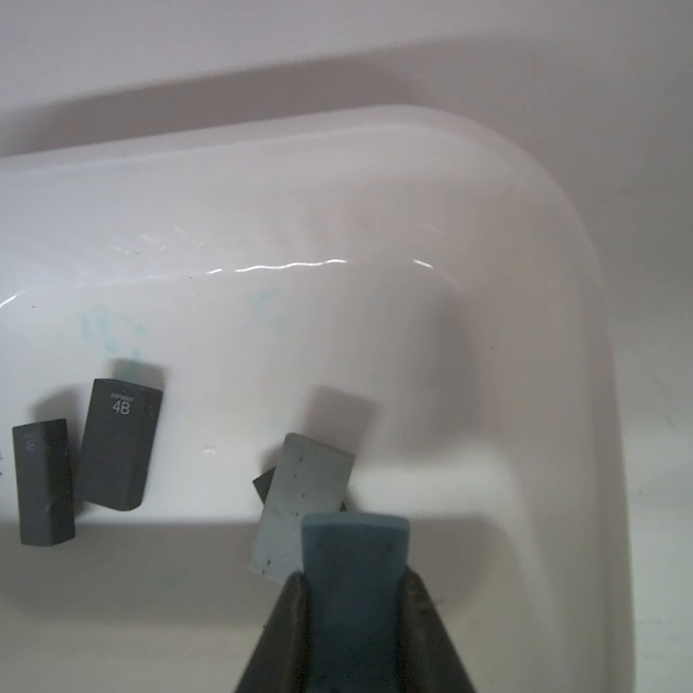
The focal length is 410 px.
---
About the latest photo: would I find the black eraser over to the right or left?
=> left
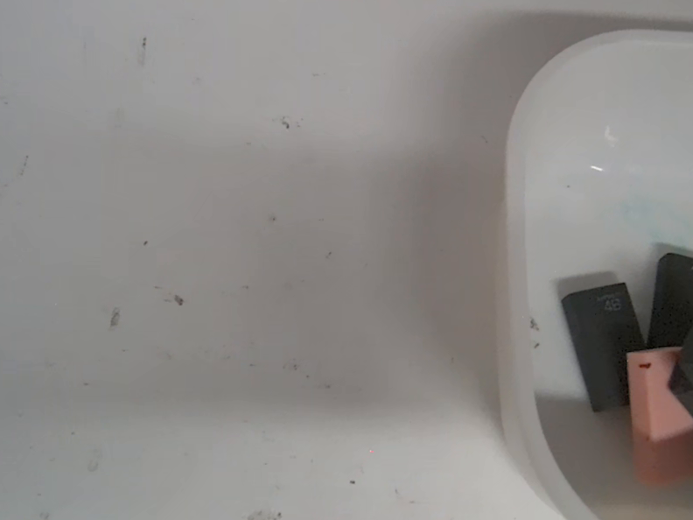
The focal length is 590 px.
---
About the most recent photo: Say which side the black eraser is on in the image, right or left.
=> right
